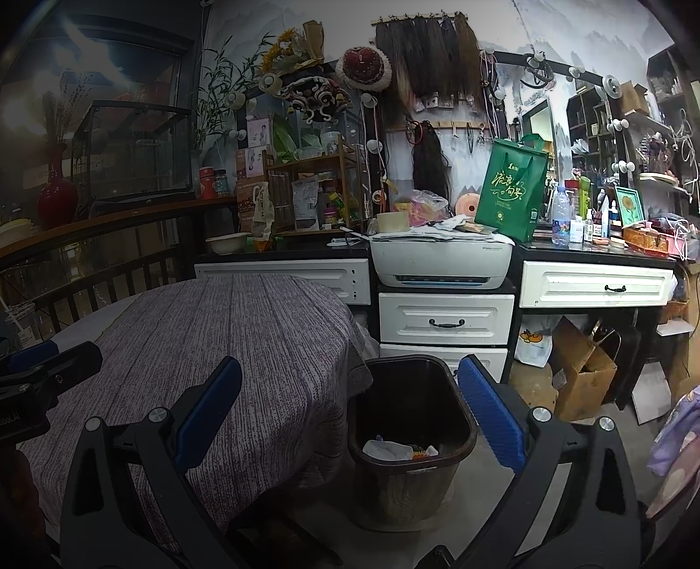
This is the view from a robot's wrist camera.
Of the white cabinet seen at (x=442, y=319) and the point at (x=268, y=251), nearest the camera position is the white cabinet seen at (x=442, y=319).
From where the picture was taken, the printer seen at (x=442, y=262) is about 0.712 m away.
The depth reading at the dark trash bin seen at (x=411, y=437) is 0.643 m.
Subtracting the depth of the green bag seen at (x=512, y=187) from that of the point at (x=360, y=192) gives 0.398 m.
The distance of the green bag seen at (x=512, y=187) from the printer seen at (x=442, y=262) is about 0.347 m.
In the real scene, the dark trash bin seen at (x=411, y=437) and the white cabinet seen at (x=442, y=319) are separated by 0.370 m, point to point.
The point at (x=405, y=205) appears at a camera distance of 0.891 m.
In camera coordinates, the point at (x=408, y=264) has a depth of 0.752 m.
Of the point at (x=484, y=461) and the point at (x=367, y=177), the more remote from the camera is the point at (x=367, y=177).
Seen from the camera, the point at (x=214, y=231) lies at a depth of 1.506 m.
